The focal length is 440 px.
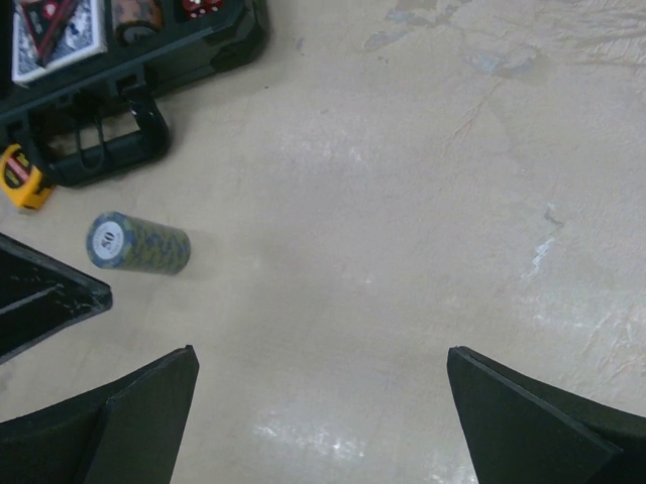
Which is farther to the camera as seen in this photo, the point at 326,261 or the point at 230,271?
the point at 230,271

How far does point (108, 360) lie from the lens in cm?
36.7

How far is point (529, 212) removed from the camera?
271mm

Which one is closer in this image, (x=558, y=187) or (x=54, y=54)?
(x=558, y=187)

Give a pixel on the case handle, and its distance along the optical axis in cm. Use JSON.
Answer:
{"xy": [122, 142], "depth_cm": 36.3}

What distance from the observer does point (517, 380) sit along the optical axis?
0.339 ft

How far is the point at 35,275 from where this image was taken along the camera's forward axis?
217 mm

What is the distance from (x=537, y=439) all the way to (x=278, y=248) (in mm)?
256

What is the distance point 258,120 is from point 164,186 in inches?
3.92

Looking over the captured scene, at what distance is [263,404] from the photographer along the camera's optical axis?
12.35 inches

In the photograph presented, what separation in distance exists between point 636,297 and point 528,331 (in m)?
0.061

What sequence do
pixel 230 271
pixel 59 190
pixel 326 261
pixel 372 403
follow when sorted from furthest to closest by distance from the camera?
pixel 59 190, pixel 230 271, pixel 326 261, pixel 372 403

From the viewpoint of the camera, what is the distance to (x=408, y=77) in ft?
1.023

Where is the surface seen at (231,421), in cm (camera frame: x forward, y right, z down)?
(32.0, -6.7, 13.2)

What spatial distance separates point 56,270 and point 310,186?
172mm

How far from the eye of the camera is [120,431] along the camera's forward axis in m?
0.089

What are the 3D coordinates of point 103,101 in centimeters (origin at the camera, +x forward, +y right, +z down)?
(36.9, -18.4, -11.8)

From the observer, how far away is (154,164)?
378mm
